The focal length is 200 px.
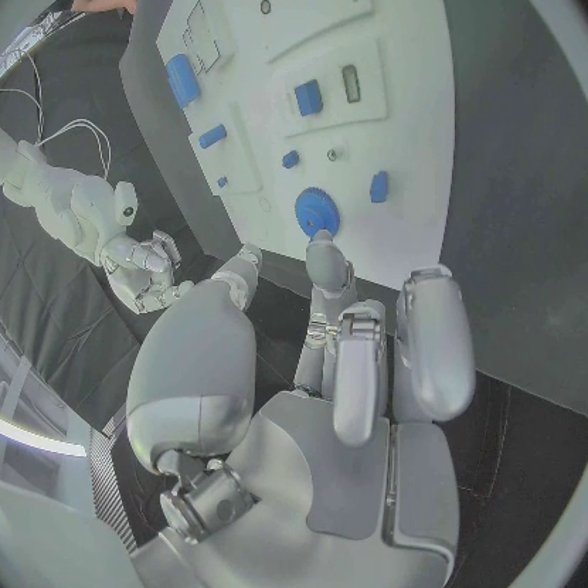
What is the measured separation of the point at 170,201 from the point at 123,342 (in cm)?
72.1

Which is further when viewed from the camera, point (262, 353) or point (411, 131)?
point (262, 353)

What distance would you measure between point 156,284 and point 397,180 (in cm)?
32.6

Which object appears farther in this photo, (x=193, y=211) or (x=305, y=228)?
(x=193, y=211)

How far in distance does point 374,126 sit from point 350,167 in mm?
43

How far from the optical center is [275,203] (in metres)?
0.27

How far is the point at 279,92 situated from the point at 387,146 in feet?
0.37

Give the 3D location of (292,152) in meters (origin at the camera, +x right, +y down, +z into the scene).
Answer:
(-0.001, -0.128, 0.192)

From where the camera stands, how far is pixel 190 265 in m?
1.17

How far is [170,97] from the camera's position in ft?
0.82

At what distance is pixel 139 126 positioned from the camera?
0.40m

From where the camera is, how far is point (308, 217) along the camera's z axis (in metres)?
0.22

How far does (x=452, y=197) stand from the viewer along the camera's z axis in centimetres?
12.1

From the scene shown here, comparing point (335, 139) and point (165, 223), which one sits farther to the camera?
point (165, 223)

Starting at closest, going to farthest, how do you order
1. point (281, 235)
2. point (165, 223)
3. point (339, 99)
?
point (339, 99)
point (281, 235)
point (165, 223)

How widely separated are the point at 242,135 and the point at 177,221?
1.05 meters

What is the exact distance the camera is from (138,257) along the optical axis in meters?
0.19

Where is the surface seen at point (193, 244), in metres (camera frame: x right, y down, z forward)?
(-0.671, -0.263, 1.149)

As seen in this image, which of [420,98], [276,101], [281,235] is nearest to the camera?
[420,98]

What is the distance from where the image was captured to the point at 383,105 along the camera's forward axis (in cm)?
10.8

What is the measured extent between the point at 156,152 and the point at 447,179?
2.270ft

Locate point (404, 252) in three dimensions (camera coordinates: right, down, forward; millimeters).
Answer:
(119, -35, 184)

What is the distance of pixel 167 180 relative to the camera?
1.658 ft
